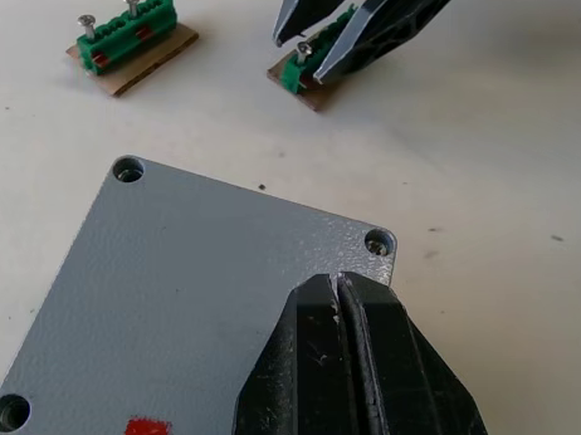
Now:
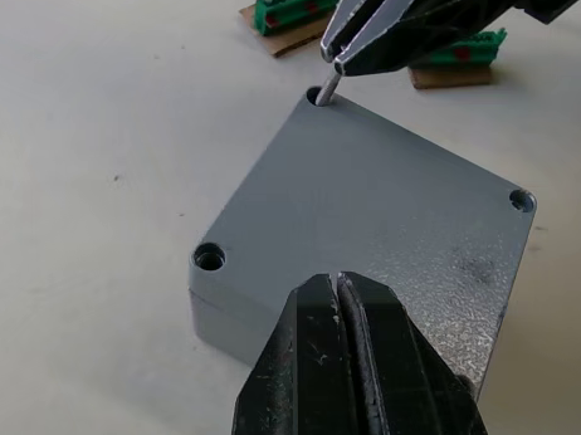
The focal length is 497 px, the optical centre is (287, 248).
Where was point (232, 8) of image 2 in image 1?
[58, 48]
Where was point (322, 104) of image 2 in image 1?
[132, 178]
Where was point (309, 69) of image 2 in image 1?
[161, 105]
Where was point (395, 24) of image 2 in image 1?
moved
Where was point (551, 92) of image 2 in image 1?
[426, 73]
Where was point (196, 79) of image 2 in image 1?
[27, 144]
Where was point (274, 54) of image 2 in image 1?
[114, 94]
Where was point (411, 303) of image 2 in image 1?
hidden
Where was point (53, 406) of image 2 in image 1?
out of view
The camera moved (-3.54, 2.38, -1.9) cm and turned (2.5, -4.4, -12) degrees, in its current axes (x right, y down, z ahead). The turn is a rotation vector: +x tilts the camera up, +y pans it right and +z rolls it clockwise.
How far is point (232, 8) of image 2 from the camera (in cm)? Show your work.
Same point in image 1: (58, 48)
Lens distortion: small
Without the rotation = (58, 48) rotated by (-2.5, 4.4, 12) degrees = (148, 41)
Parallax in x = 148 - 232 = -84 px
Pixels from centre = 148 - 287 = -139 px
Depth = (focal length · move right - pixels from centre · move ahead) / parallax = (497 · (-3.54) - (-139) · (-1.9)) / (-84) = (-1759.38 - 264.1) / (-84) = -2023.48 / (-84) = 24.1 cm
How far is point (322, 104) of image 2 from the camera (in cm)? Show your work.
Same point in image 1: (132, 178)
Lens distortion: small
Without the rotation = (132, 178) rotated by (-2.5, 4.4, 12) degrees = (189, 175)
Parallax in x = 189 - 322 = -133 px
Pixels from centre = 189 - 287 = -98 px
Depth = (focal length · move right - pixels from centre · move ahead) / parallax = (497 · (-3.54) - (-98) · (-1.9)) / (-133) = (-1759.38 - 186.2) / (-133) = -1945.58 / (-133) = 14.6 cm
